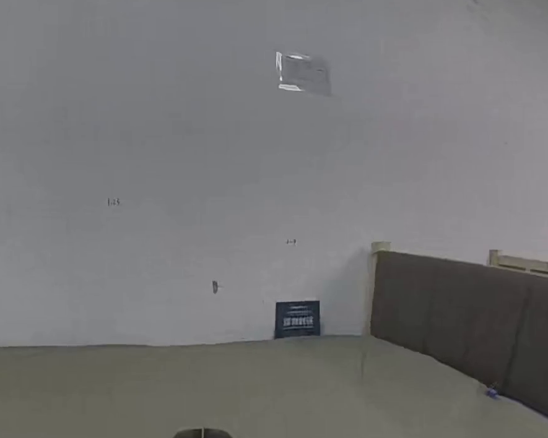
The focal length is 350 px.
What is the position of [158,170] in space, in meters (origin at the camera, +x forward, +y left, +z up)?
(1.098, 0.366, 0.165)

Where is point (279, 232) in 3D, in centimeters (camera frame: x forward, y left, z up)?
(123.5, -2.0, -4.6)

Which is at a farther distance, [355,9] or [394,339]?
[355,9]

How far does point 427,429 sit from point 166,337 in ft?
2.76

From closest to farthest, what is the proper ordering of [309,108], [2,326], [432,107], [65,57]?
[2,326] → [65,57] → [309,108] → [432,107]

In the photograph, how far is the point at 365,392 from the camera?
2.416 feet

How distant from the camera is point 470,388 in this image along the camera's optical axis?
0.69 m

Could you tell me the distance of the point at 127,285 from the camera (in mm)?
1043

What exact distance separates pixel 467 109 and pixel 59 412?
6.576 ft

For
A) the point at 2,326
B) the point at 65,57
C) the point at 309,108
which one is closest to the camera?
the point at 2,326

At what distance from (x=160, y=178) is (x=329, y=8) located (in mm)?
1013

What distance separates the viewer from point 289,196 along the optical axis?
125.3 centimetres

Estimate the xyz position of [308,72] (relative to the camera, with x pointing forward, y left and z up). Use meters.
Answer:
(1.301, -0.148, 0.563)

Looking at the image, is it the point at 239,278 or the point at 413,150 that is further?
the point at 413,150

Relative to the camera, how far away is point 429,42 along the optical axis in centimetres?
153.4

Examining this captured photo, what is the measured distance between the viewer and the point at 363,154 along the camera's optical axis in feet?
4.48

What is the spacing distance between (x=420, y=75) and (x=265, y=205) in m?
1.00

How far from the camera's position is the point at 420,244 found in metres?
1.46

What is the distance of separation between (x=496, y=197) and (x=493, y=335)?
1.20 meters

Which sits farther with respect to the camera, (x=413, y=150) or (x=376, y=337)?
(x=413, y=150)

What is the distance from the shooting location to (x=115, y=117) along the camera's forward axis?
1054 mm

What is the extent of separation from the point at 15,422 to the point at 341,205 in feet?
3.98

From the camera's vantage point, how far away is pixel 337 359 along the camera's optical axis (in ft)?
3.15
